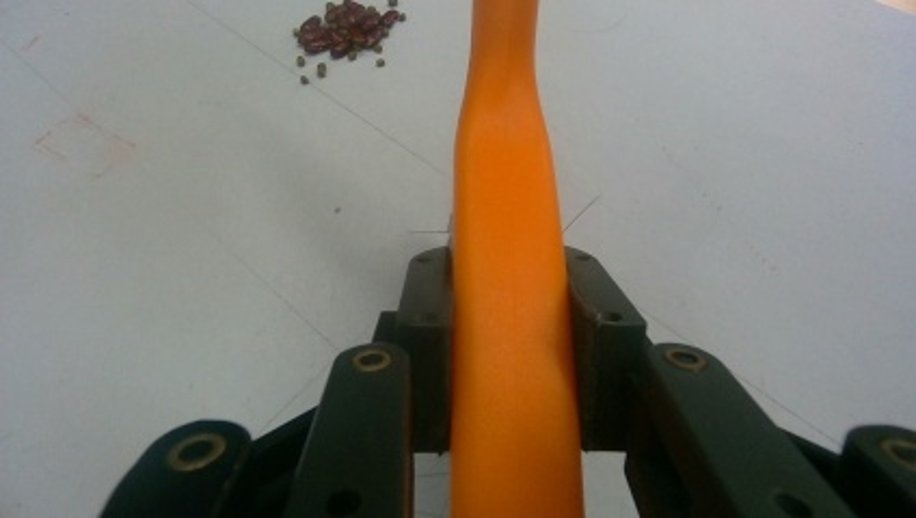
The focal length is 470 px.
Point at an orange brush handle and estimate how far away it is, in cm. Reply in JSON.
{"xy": [517, 458], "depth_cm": 7.4}
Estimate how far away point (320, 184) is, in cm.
22.0
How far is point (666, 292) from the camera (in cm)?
19.7
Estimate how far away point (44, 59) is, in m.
0.255
